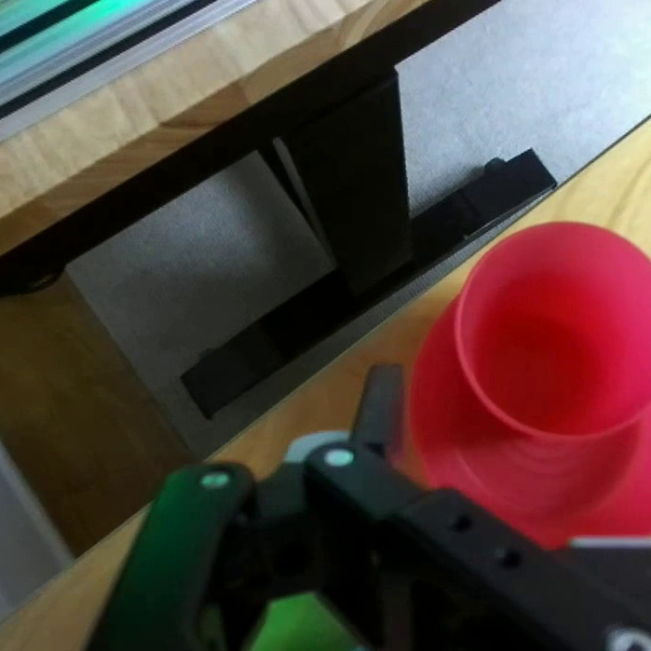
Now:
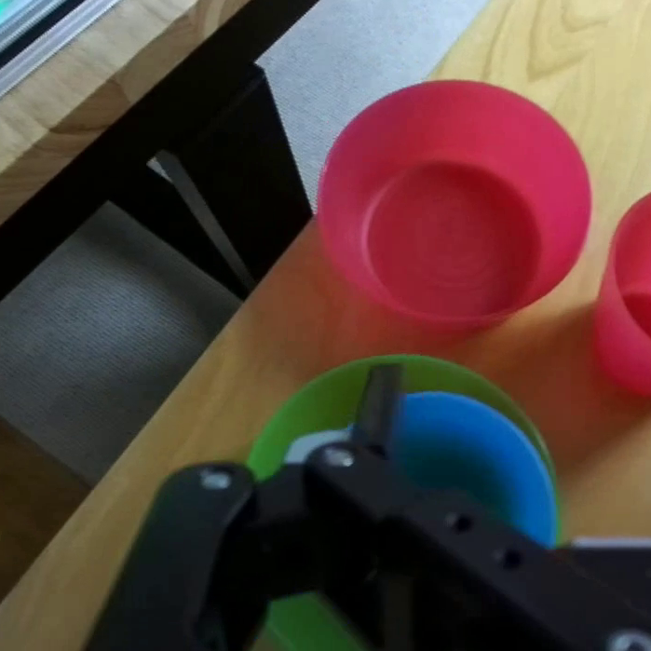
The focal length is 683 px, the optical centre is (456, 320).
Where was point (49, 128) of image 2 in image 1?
[160, 122]
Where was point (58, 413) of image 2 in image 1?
[122, 292]
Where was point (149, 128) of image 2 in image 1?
[262, 124]
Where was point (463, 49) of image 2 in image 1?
[604, 169]
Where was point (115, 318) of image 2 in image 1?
[196, 215]
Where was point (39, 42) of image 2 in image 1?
[173, 27]
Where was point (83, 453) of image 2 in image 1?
[135, 336]
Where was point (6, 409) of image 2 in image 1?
[76, 272]
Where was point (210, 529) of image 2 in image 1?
on the gripper
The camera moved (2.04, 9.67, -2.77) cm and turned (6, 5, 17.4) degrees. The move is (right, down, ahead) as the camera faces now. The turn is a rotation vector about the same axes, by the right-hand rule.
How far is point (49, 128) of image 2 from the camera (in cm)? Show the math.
Match in image 1: (160, 122)
Lens distortion: small
Corrected for the turn = (160, 122) rotated by (-6, -5, -17.4) degrees = (56, 298)
Parallax in y = 298 - 128 = 170 px
Pixels from centre = 298 - 320 = -22 px
Depth = (focal length * move down - pixels from centre * move ahead) / parallax = (683 * 9.67 - (-22) * (-2.77)) / 170 = (6604.61 - 60.94) / 170 = 6543.67 / 170 = 38.5 cm
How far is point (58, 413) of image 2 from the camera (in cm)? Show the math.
Match in image 1: (122, 292)
Lens distortion: small
Corrected for the turn = (122, 292) rotated by (-6, -5, -17.4) degrees = (60, 479)
Parallax in y = 479 - 413 = 66 px
Pixels from centre = 479 - 320 = 159 px
Depth = (focal length * move down - pixels from centre * move ahead) / parallax = (683 * 9.67 - 159 * (-2.77)) / 66 = (6604.61 - (-440.43)) / 66 = 7045.04 / 66 = 106.7 cm
